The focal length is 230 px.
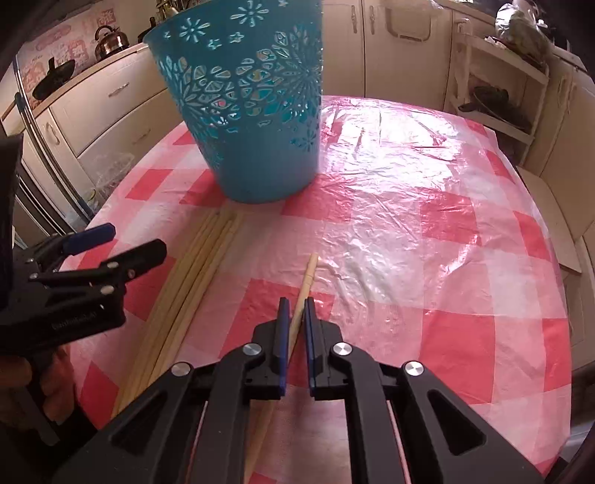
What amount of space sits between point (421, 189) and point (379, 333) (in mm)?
134

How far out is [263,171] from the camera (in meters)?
0.16

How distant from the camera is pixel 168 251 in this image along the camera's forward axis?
17.1 cm

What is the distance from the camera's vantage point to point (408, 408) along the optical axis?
0.05 m

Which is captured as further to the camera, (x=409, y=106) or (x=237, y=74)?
(x=409, y=106)

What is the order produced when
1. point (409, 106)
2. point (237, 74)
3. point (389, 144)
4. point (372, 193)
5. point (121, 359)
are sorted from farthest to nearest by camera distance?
point (409, 106)
point (389, 144)
point (372, 193)
point (121, 359)
point (237, 74)

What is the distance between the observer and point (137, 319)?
13.6 cm

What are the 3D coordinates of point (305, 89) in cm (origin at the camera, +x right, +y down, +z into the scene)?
(0.5, -10.3, 12.2)

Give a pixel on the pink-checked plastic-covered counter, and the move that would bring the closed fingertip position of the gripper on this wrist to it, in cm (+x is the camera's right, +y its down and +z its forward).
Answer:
(428,231), offset (9.7, -5.0, 2.2)

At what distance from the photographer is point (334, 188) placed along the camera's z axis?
19.0 cm

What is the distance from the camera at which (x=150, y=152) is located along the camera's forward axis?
280 millimetres

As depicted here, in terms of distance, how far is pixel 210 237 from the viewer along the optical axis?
0.573 feet

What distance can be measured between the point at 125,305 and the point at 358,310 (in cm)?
17.7

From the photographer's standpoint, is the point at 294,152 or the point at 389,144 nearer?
the point at 294,152

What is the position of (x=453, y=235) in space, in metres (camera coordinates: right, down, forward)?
(0.119, -0.011, 0.146)

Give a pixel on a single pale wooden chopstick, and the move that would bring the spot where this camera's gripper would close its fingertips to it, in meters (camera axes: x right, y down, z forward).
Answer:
(307, 274), offset (0.005, -0.020, 0.016)

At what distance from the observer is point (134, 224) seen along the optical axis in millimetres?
198

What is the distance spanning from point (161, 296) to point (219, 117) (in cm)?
13.1

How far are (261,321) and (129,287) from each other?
0.12 metres
